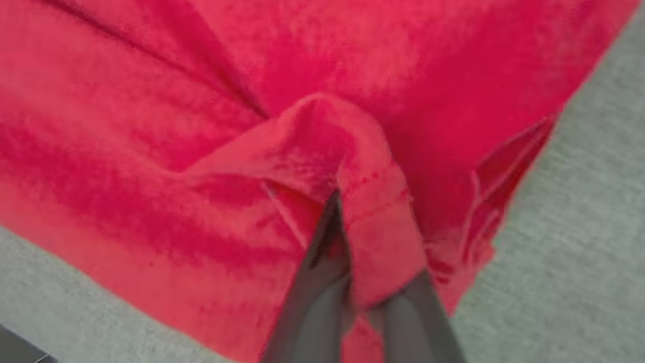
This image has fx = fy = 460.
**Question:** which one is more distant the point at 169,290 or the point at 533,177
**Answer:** the point at 169,290

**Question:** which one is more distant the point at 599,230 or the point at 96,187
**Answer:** the point at 96,187

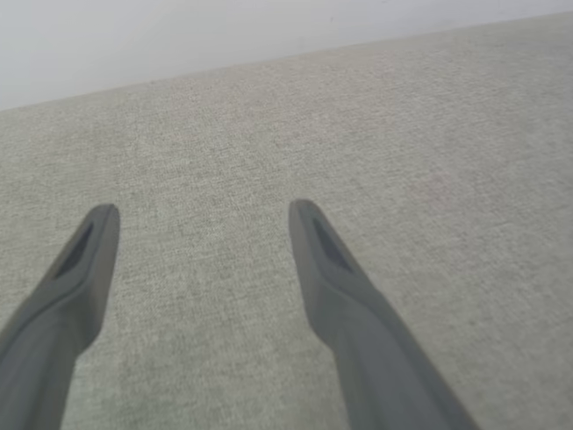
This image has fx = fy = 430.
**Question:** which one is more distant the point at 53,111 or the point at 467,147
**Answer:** the point at 53,111

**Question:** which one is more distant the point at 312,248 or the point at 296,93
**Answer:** the point at 296,93

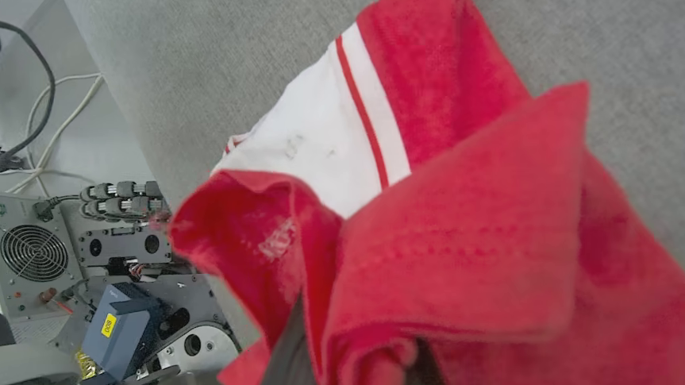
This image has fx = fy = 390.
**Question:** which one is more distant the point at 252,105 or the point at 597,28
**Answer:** the point at 252,105

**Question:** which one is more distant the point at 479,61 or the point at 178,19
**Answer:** the point at 178,19

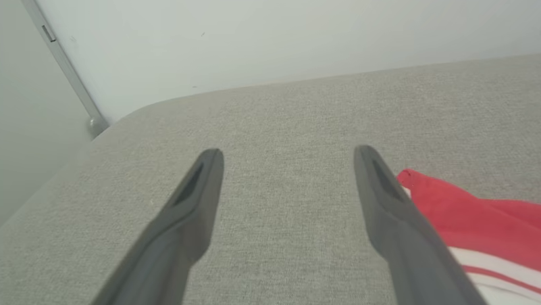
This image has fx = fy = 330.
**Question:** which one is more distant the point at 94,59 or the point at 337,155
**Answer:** the point at 94,59

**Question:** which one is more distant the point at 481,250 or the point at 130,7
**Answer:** the point at 130,7

